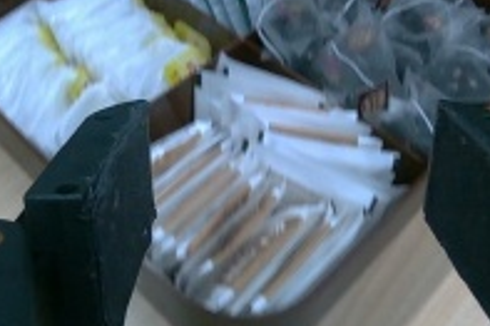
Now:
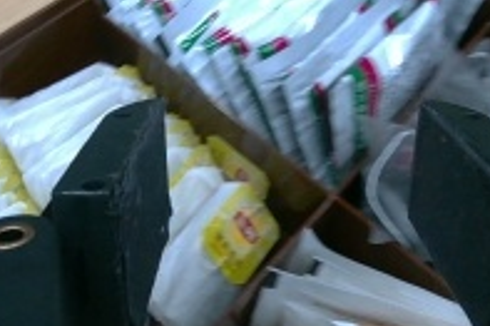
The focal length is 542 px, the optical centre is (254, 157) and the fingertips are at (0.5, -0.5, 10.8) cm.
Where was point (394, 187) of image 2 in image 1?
[274, 26]
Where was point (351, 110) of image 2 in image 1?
out of view
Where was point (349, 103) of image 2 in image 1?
out of view
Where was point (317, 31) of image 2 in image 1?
out of view
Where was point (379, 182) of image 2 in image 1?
[262, 21]
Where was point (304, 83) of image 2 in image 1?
out of view
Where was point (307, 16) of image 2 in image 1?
out of view
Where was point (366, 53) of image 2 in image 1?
out of view
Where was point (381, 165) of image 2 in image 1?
[265, 12]
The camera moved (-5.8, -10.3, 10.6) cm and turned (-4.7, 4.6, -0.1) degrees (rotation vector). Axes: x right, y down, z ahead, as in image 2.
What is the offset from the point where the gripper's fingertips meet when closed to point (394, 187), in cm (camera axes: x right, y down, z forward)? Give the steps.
In image 1: (274, 26)
Lens distortion: small
Without the rotation = (274, 26) rotated by (4.7, -4.6, 0.1) degrees = (231, -22)
Shift in y = -22 − 187 = -209 px
Pixels from centre = -22 − 157 = -179 px
Depth = (focal length × move down − pixels from centre × move ahead) / shift = (542 × (-10.3) − (-179) × 10.6) / (-209) = (-5582.6 − (-1897.4)) / (-209) = -3685.2 / (-209) = 17.6 cm
Right of the camera = (x − centre x) × depth / focal length = (394 − 254) × 17.6 / 542 = 4.5 cm
Down from the camera = (y − centre y) × depth / focal length = (187 − 157) × 17.6 / 542 = 1.0 cm
From the fingertips = (right, down, depth) − fingertips = (4.5, 1.0, 17.6) − (0.5, -0.5, 10.8) = (4.0, 1.5, 6.8) cm
Would the fingertips close on that exact spot? no
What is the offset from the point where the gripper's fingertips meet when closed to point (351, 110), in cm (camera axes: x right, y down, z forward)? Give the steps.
In image 1: out of view, so can't triangulate
Depth ≈ 19.6 cm
Right of the camera = (x − centre x) × depth / focal length = (351 − 254) × 19.6 / 542 = 3.5 cm
Down from the camera = (y − centre y) × depth / focal length = (110 − 157) × 19.6 / 542 = -1.7 cm
From the fingertips = (right, down, depth) − fingertips = (3.5, -1.7, 19.6) − (0.5, -0.5, 10.8) = (3.0, -1.2, 8.8) cm
Would the fingertips close on that exact spot? no
